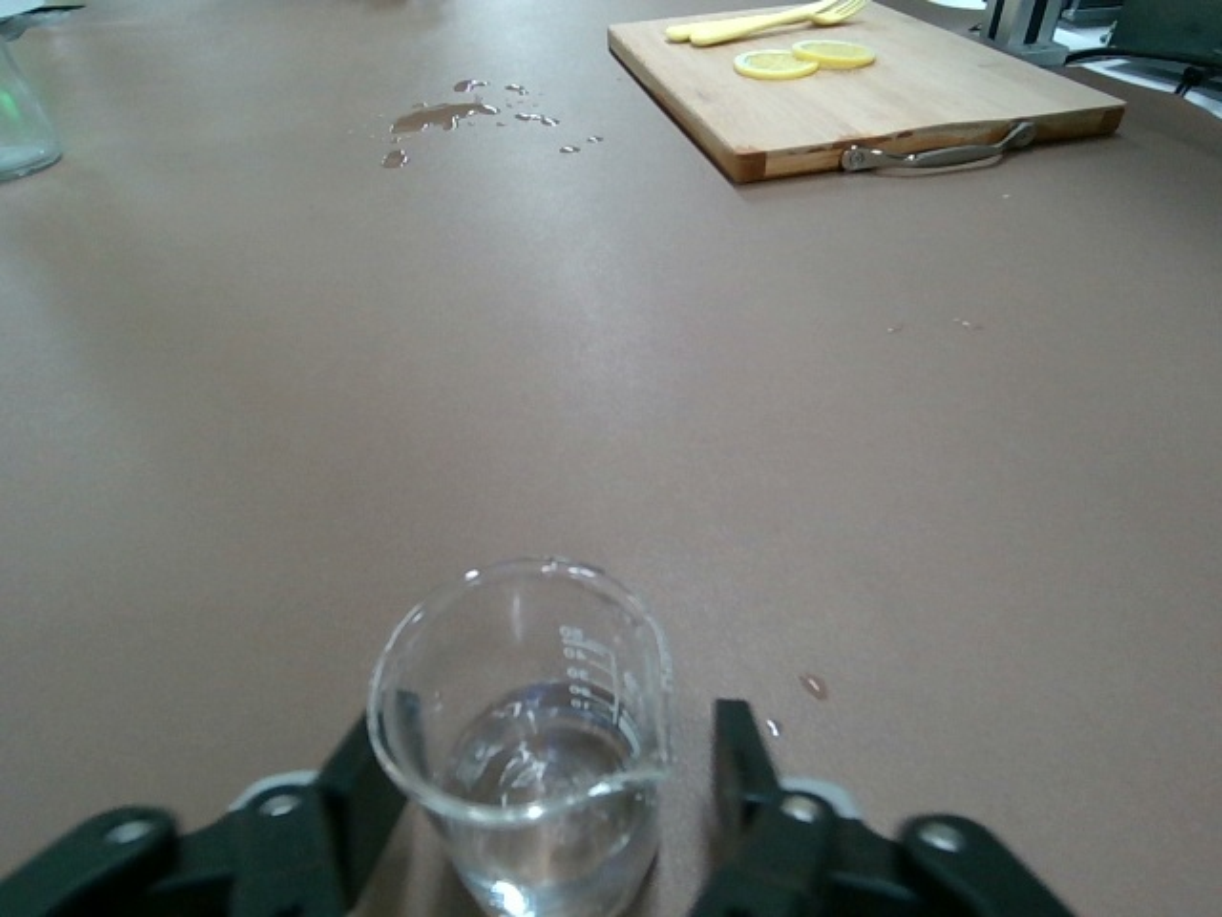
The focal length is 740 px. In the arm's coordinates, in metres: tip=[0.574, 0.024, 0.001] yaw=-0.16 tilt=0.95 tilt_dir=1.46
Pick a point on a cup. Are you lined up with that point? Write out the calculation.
Cup: pixel (520, 692)
Going straight down, the gripper lands at: (567, 730)
Error right in the image ≈ -0.007 m
Error up in the image ≈ -0.003 m
Image right, in the arm's axes = (cos(yaw), sin(yaw)) = (cos(-0.16), sin(-0.16)) = (0.987, -0.159)
Image up, in the arm's axes = (-sin(yaw), cos(yaw)) = (0.159, 0.987)
Move = error right × image right + error up × image up = -0.007 × (0.987, -0.159) + (-0.003) × (0.159, 0.987) = (-0.007, -0.002) m
Goal = tip + move = (0.574, 0.024) + (-0.007, -0.002) = (0.567, 0.022) m
Distance to move = √((-0.007)² + (-0.002)²) = 0.007 m
Lined up (within 0.02 m)? 0.007 < 0.02, so yes
